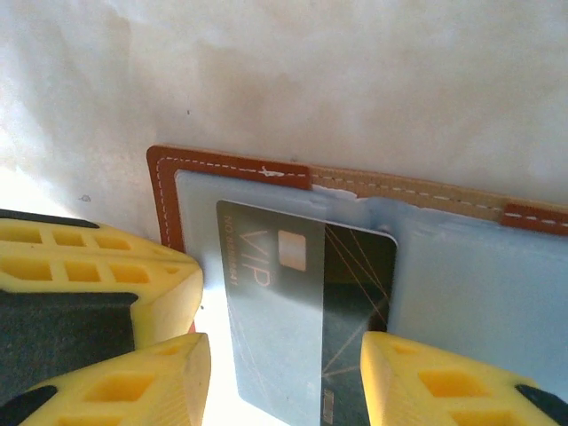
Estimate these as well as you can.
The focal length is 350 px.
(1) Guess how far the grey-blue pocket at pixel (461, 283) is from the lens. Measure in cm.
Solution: 7.8 cm.
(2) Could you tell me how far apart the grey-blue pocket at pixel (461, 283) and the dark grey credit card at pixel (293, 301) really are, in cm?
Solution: It comes to 4.6 cm.
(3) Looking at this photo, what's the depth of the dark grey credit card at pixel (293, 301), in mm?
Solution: Roughly 103 mm.
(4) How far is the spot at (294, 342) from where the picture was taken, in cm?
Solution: Around 10.9 cm.
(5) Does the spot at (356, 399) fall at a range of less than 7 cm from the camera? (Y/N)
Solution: N.
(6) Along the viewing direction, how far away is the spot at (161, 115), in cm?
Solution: Around 11.0 cm.
